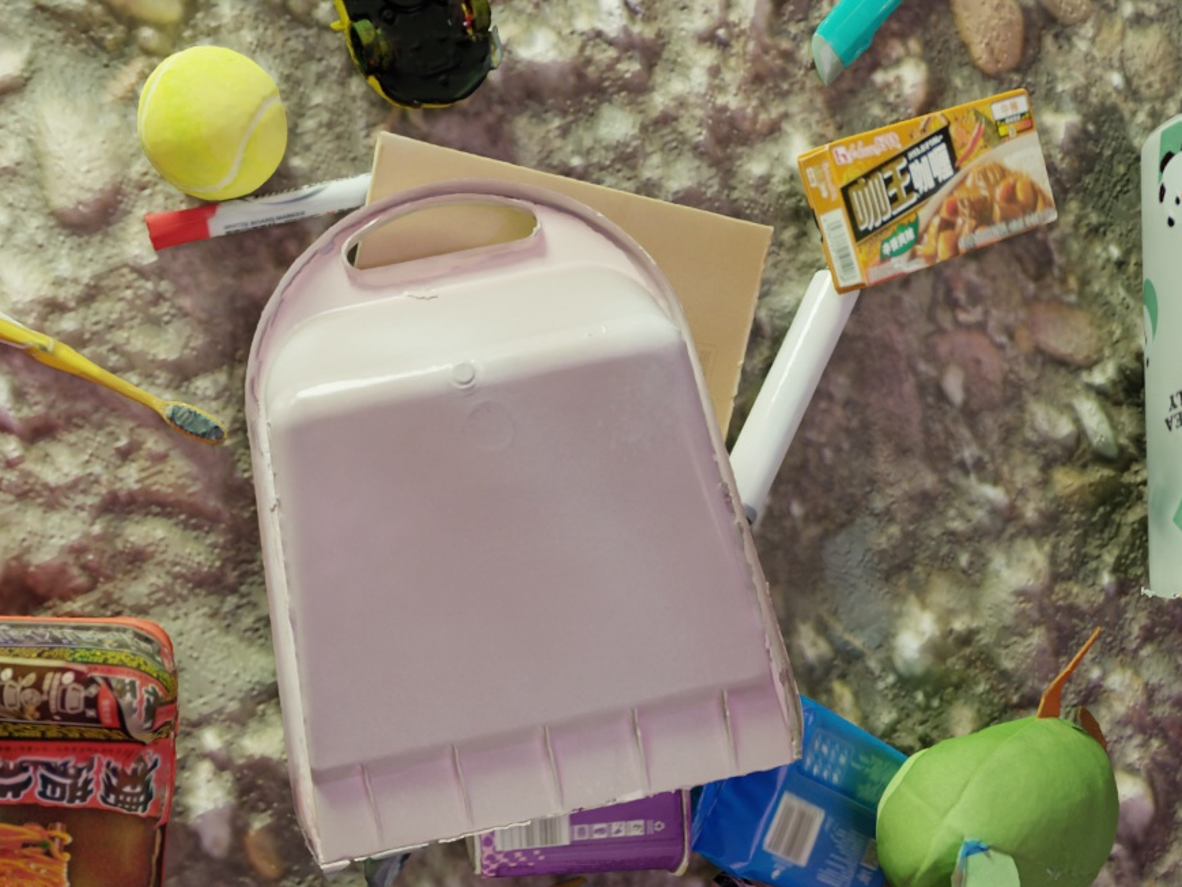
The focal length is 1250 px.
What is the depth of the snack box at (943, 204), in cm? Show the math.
Edge pixels: (816, 222), (1043, 155)
True span ~ 12.5 cm
Span in pixels = sqrt((1043 - 816)**2 + (222 - 155)**2) = 237 px
Depth = focal length * true span / span in pixels = 1250 * 12.5 / 237 = 65.9 cm
